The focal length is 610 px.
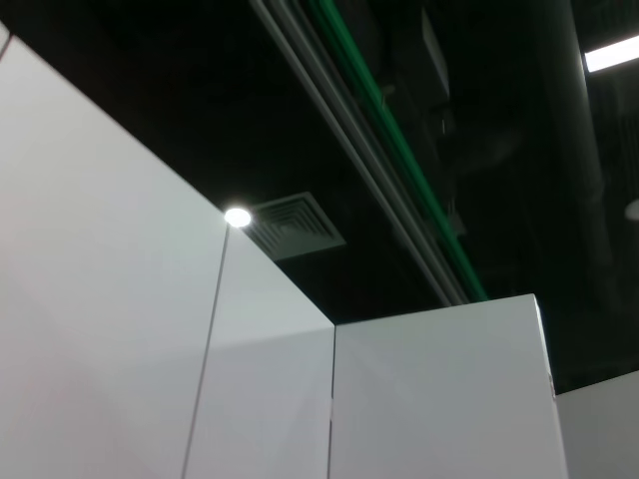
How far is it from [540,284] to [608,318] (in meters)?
1.00

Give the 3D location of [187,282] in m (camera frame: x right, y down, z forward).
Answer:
(-0.179, 0.058, 0.868)

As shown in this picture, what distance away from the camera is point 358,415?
1.17 meters

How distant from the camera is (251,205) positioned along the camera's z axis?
12.256 feet

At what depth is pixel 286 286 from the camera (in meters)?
1.15

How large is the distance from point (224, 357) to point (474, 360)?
0.51 m

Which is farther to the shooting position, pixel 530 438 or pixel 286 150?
pixel 286 150

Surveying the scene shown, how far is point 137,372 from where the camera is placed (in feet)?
2.40

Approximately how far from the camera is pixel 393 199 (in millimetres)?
3227

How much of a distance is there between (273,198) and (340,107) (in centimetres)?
109.5

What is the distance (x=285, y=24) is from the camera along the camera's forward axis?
2.37 meters

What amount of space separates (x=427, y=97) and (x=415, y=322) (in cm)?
203.6

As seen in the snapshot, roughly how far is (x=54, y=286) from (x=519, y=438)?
789 mm

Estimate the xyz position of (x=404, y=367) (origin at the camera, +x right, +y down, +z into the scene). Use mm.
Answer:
(181, 247, 1199)

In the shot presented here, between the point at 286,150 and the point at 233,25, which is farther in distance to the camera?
the point at 286,150

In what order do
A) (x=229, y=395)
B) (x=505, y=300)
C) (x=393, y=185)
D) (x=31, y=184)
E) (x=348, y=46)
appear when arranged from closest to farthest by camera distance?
(x=31, y=184)
(x=229, y=395)
(x=505, y=300)
(x=348, y=46)
(x=393, y=185)

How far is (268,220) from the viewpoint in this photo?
386.2 centimetres

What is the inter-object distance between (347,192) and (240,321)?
8.768 ft

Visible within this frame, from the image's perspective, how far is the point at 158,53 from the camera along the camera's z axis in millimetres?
2793

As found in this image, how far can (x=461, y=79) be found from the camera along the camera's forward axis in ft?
10.14

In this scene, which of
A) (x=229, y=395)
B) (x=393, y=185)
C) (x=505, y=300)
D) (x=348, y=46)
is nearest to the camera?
(x=229, y=395)

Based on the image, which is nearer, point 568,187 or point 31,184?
point 31,184

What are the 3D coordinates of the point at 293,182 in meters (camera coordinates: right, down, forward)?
(-0.116, -0.352, 3.535)
